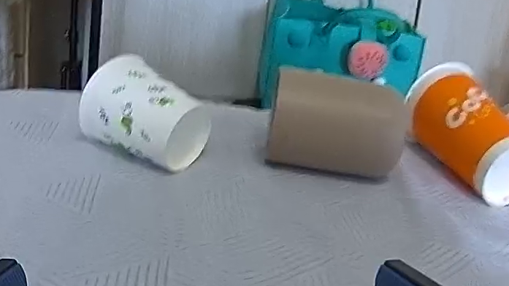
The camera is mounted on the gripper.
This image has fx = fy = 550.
If the orange paper cup at (458, 123) slid steadily rightward across the picture while the white leaf-print paper cup at (134, 110) stayed put, would their side-to-side gap shrink at first?
[1] yes
[2] no
-> [2]
If a tool sweeps the orange paper cup at (458, 123) leftward in the camera image, does the orange paper cup at (458, 123) get closer to the white leaf-print paper cup at (134, 110)?
[1] yes
[2] no
-> [1]
